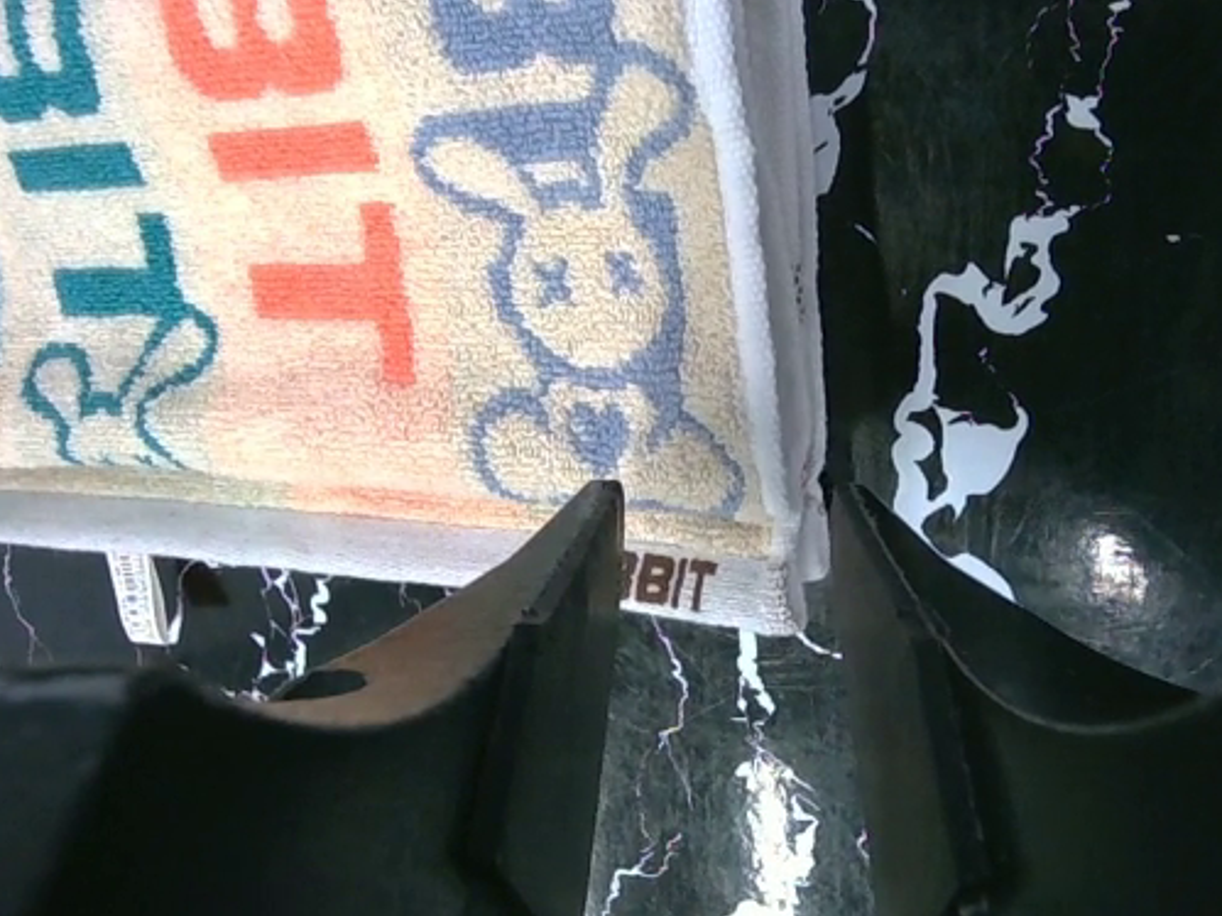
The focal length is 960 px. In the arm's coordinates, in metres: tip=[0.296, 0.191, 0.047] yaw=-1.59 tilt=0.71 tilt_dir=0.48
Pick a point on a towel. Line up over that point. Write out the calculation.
Towel: at (380, 206)
Spot straight below the gripper: (748, 487)
Gap right in the image ≈ -0.068 m
Gap up in the image ≈ 0.045 m
Image right, in the arm's axes = (cos(yaw), sin(yaw)) = (cos(-1.59), sin(-1.59)) = (-0.019, -1.000)
Image up, in the arm's axes = (-sin(yaw), cos(yaw)) = (1.000, -0.019)
Move = gap right × image right + gap up × image up = -0.068 × (-0.019, -1.000) + 0.045 × (1.000, -0.019) = (0.046, 0.067) m
Goal = tip + move = (0.296, 0.191) + (0.046, 0.067) = (0.342, 0.258) m
Distance to move = √(0.046² + 0.067²) = 0.081 m
Already lined up (within 0.02 m)? 0.081 ≥ 0.02, so no
